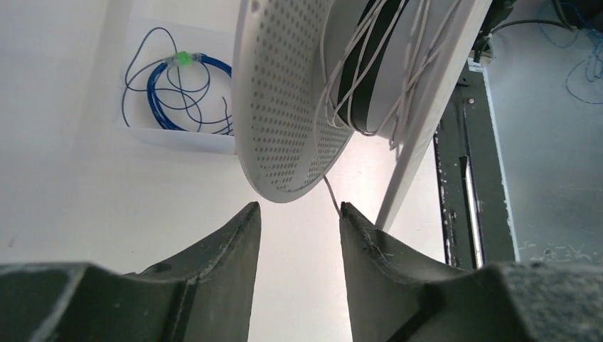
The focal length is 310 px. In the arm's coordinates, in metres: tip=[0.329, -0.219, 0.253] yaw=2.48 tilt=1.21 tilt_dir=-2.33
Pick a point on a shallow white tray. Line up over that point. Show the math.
Shallow white tray: pixel (185, 139)
Where the gripper would land: (255, 247)
Gap right in the picture: about -0.094 m
Gap up in the picture: about 0.129 m
Picture right, in the arm's axes = (cos(yaw), sin(yaw)) = (cos(2.48), sin(2.48)) = (-0.789, 0.614)
Picture up, in the arm's axes = (-sin(yaw), cos(yaw)) = (-0.614, -0.789)
Move = gap right * picture right + gap up * picture up = -0.094 * (-0.789, 0.614) + 0.129 * (-0.614, -0.789) = (-0.005, -0.159) m
Goal = tip + move = (0.329, -0.219) + (-0.005, -0.159) = (0.324, -0.378) m
Distance to move = sqrt((-0.005)^2 + (-0.159)^2) = 0.159 m
Lined up before moving (within 0.02 m)? 0.159 >= 0.02, so no
